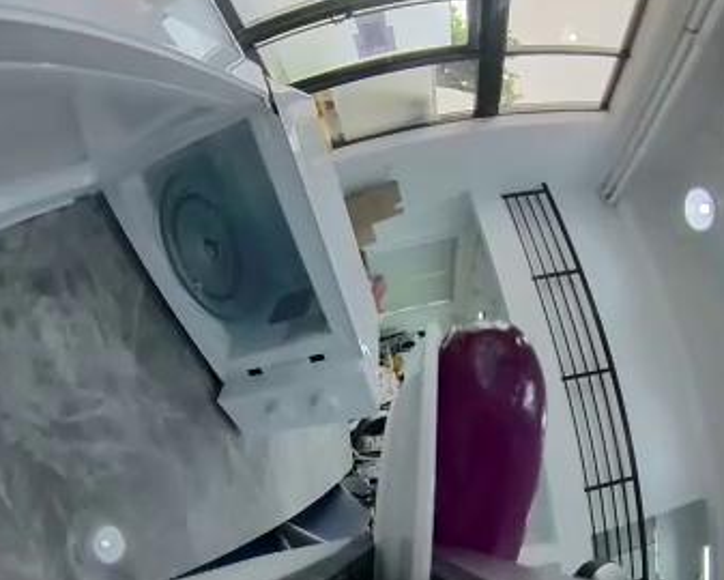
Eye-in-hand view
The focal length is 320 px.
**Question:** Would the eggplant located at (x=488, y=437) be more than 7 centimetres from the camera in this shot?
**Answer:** yes

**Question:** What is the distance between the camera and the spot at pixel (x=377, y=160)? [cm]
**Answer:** around 423.4 centimetres

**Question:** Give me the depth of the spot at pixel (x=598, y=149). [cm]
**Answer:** around 407.6 centimetres

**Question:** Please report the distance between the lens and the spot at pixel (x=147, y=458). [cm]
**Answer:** around 30.9 centimetres

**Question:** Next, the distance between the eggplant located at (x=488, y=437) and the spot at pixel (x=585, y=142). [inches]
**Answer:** around 213.6 inches

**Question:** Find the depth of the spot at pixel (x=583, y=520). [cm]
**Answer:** around 277.1 centimetres

